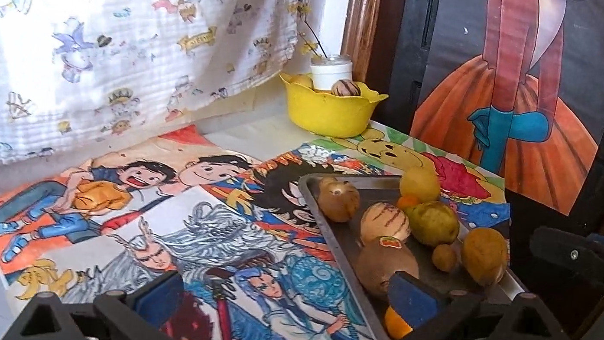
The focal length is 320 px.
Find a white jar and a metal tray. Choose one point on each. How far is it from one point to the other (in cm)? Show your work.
White jar: pixel (327, 69), depth ≈ 56.0 cm
Metal tray: pixel (505, 291), depth ≈ 27.8 cm
Gap in the image plane ≈ 37.3 cm
Depth gap = 56.0 - 27.8 = 28.2 cm
Distance = sqrt(gap in the image plane^2 + depth gap^2) = sqrt(37.3^2 + 28.2^2) = 46.8 cm
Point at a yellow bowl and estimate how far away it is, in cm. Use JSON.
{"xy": [318, 112], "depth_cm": 57.8}
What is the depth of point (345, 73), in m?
0.568
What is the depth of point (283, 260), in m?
0.293
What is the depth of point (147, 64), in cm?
34.9
